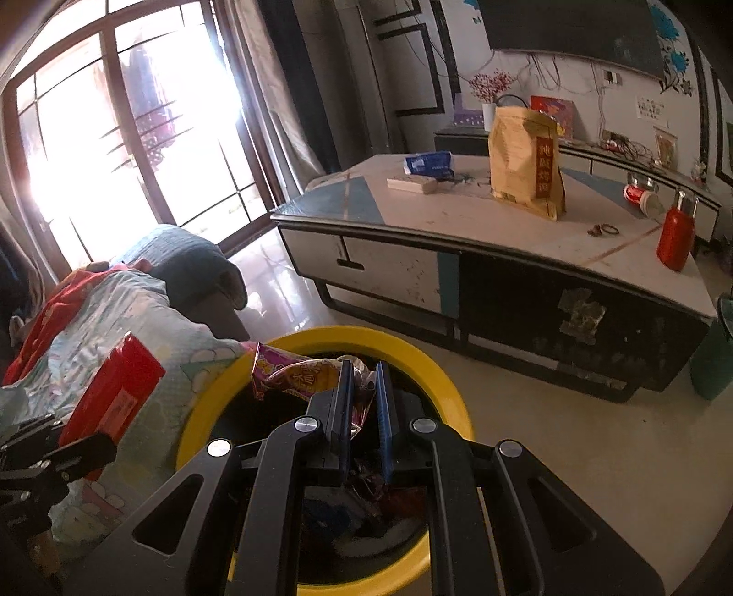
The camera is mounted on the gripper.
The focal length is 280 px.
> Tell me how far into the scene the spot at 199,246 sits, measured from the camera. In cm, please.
About 82.5 centimetres
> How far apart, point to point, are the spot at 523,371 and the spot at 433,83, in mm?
About 2099 millimetres
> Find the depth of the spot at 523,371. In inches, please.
About 27.5 inches
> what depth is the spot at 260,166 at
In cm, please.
About 184.1 centimetres
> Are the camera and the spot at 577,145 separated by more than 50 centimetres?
Yes
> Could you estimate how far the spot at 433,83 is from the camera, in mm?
About 1637 millimetres
